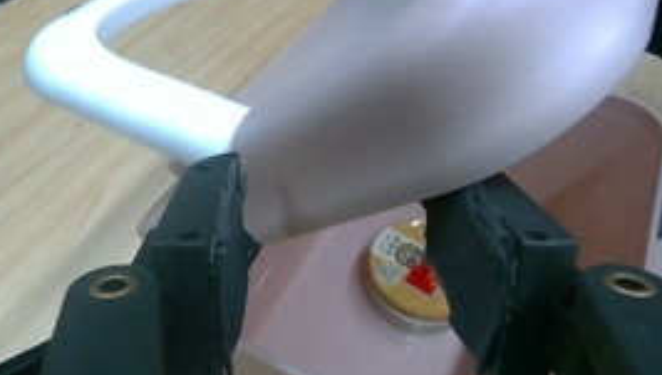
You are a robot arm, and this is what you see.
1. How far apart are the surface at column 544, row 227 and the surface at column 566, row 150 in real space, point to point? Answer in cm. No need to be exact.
The actual distance between the surface at column 544, row 227 and the surface at column 566, row 150 is close to 26 cm.
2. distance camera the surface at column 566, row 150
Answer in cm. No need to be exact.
Relative to the camera, the surface at column 566, row 150 sits at a depth of 32 cm.
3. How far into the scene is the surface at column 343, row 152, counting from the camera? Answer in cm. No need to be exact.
Seen from the camera, the surface at column 343, row 152 lies at a depth of 10 cm.
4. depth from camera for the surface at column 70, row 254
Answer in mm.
From where the picture was taken, the surface at column 70, row 254 is about 339 mm away.
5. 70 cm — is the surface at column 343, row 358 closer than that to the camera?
yes
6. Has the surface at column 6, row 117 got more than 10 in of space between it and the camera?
yes
